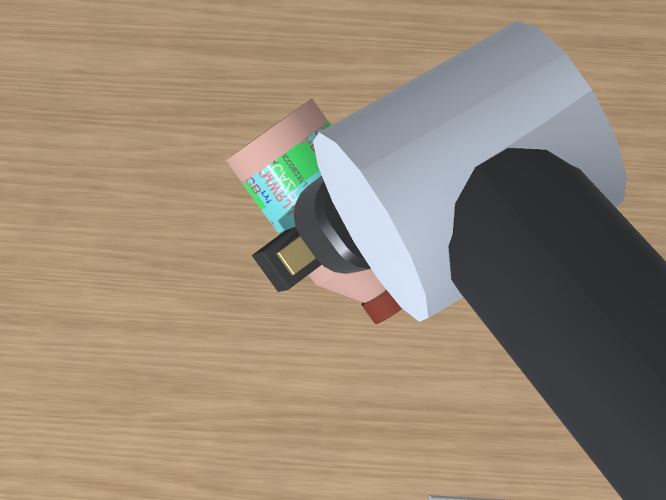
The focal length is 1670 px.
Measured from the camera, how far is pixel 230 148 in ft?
6.469

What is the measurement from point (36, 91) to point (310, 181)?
1.170m

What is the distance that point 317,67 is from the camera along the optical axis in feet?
6.581

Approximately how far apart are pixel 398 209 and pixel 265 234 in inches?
51.43

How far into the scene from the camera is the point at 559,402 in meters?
0.597

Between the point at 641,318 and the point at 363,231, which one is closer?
the point at 641,318

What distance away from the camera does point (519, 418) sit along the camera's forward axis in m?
1.875

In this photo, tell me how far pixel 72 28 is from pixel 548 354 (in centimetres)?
150.4

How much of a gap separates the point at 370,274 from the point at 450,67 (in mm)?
241

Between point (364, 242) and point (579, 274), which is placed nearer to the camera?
point (579, 274)

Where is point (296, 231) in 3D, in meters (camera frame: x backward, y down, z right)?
(-0.861, -0.010, -0.019)

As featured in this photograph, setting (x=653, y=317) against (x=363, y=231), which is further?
(x=363, y=231)

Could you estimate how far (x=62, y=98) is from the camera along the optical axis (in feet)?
6.524

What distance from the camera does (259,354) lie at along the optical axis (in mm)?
1894

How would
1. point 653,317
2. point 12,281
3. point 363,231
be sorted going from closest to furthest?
1. point 653,317
2. point 363,231
3. point 12,281

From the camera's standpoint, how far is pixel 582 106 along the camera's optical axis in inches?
25.66

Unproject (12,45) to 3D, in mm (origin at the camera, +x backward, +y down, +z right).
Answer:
(-2009, -246, -386)

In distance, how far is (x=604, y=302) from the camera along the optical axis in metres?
0.588

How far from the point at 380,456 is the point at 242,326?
21.6 cm

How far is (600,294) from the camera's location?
59.1cm

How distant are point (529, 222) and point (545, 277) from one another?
25 mm

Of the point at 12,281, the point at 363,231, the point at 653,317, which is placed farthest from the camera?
the point at 12,281

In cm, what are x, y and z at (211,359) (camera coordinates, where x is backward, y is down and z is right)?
(-189.1, 12.4, -13.7)
